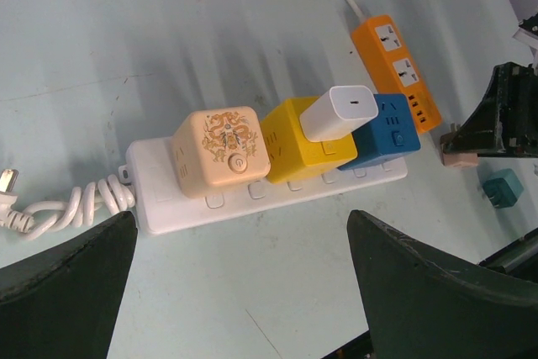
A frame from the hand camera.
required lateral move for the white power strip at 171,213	Left
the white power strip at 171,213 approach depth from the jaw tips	3.1 in
